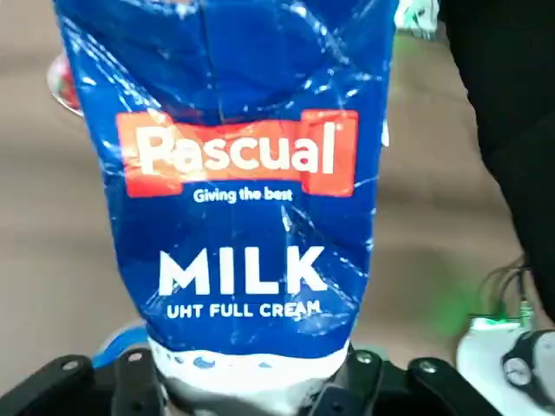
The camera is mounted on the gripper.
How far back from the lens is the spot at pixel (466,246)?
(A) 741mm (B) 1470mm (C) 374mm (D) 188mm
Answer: A
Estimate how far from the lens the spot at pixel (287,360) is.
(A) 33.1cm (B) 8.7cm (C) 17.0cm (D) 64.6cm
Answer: B
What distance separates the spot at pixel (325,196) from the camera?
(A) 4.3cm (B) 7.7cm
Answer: B
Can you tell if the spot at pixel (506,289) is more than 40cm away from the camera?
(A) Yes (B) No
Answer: A
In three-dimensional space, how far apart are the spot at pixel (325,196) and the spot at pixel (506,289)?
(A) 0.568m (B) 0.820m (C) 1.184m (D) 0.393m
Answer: B
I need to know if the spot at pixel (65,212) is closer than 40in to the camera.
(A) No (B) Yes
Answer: B
